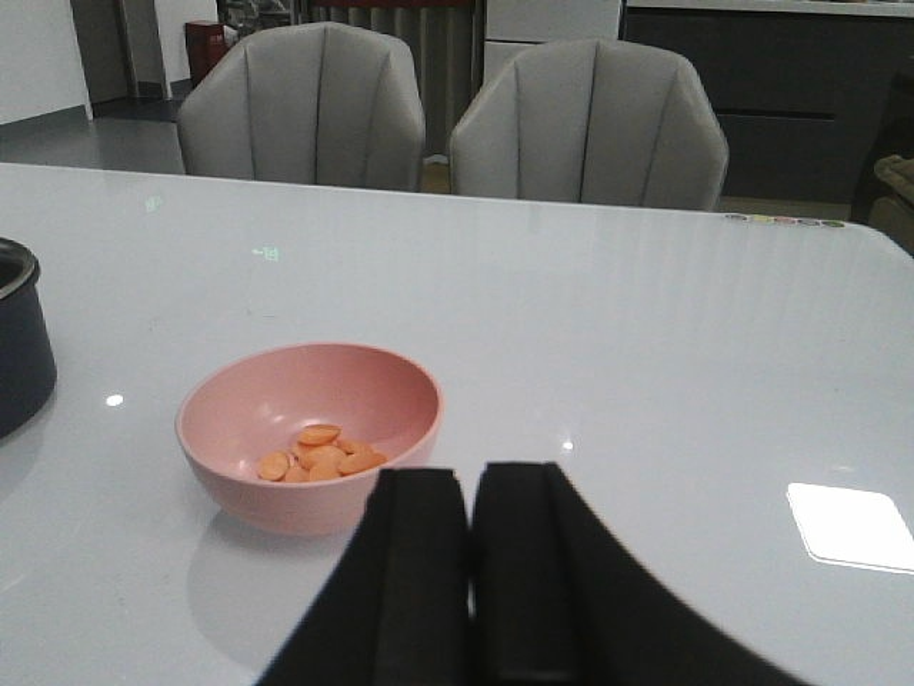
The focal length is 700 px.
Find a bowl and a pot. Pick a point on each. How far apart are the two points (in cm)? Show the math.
Bowl: at (249, 410), depth ≈ 40.1 cm
Pot: at (26, 358), depth ≈ 42.5 cm
Gap across the image ≈ 14.4 cm
Depth gap = 42.5 - 40.1 = 2.4 cm
Straight-line distance = √(gap across the image² + depth gap²) = √(14.4² + 2.4²) = 14.6 cm
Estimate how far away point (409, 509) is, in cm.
10.5
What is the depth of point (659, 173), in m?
1.184
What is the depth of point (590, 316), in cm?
59.5
